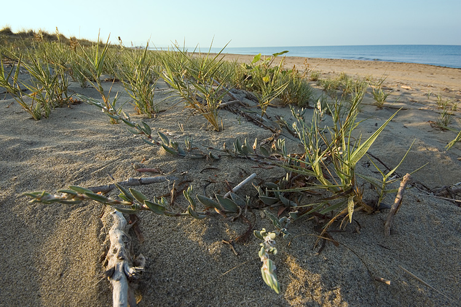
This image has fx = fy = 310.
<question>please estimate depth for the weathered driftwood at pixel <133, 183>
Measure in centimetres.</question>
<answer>52.1 centimetres, roughly.</answer>
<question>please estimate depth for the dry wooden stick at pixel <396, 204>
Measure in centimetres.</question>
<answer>44.8 centimetres, roughly.</answer>
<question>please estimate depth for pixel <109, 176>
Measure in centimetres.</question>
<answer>55.7 centimetres, roughly.</answer>
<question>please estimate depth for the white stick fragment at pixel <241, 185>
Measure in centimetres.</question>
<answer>50.4 centimetres, roughly.</answer>
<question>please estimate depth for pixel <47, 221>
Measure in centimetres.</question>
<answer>46.3 centimetres, roughly.</answer>
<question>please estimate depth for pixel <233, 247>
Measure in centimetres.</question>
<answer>43.8 centimetres, roughly.</answer>
